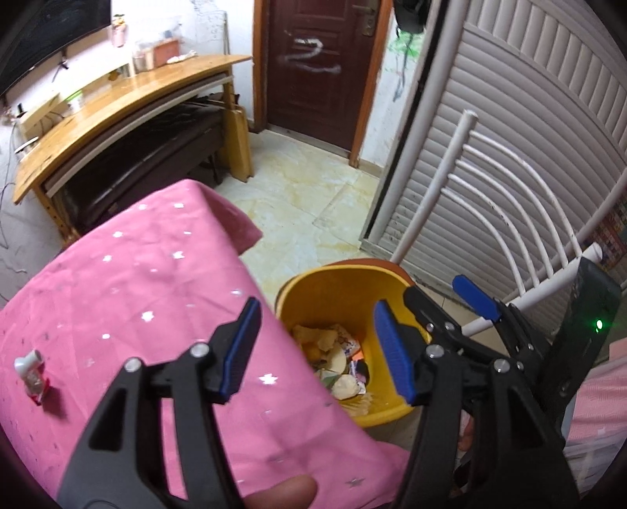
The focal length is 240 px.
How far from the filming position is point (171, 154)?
0.850 metres

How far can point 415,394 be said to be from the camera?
0.060 m

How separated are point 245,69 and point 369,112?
3.207 feet

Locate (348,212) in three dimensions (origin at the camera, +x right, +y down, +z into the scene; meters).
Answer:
(0.171, -0.190, 1.319)

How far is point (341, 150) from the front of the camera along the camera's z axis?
1.594 meters

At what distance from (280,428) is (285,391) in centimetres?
3.1

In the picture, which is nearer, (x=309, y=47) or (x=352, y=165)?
(x=309, y=47)

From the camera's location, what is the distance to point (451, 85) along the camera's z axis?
0.473m

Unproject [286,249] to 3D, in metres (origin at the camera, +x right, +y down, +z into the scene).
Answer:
(-0.146, 0.010, 1.138)

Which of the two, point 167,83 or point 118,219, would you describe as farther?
point 167,83

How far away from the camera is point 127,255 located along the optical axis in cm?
20.1

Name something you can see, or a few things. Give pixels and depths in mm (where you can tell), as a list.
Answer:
- louvered shutter (509,118)
- pink star-print tablecloth (129,282): 185 mm
- yellow bin (333,286): 376 mm

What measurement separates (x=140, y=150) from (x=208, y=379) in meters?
1.087

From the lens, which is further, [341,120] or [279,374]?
[341,120]

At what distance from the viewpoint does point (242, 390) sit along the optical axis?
0.151 m

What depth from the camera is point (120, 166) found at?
27.37 inches

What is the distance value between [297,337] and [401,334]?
367 mm

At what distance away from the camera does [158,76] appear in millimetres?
698
